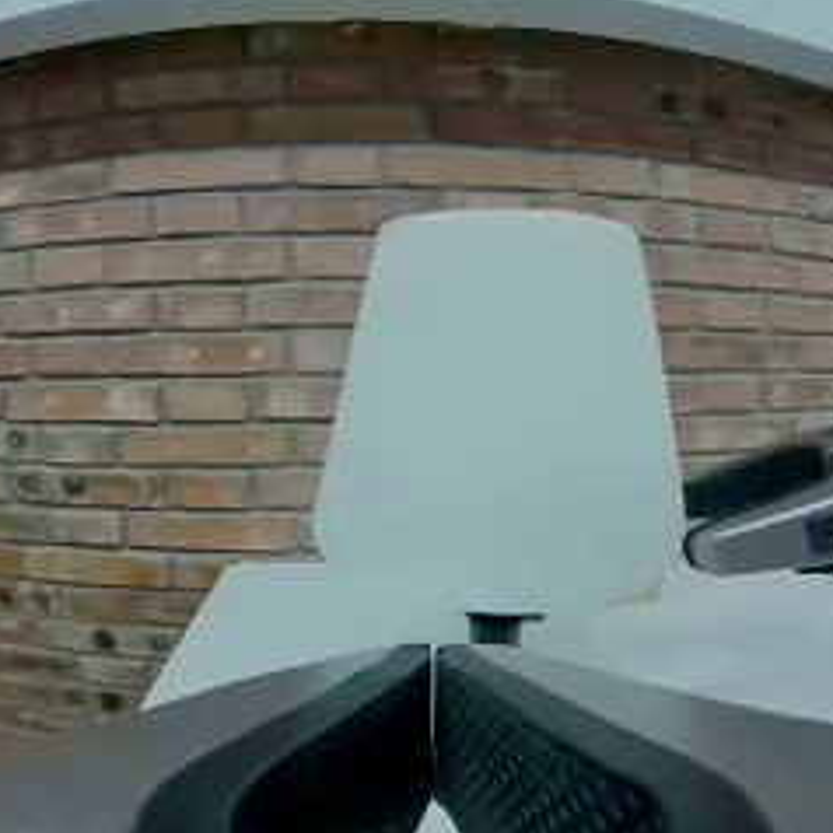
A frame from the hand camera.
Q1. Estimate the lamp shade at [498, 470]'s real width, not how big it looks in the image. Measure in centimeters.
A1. Around 16 centimeters

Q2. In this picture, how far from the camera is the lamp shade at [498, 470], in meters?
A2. Around 0.21 meters

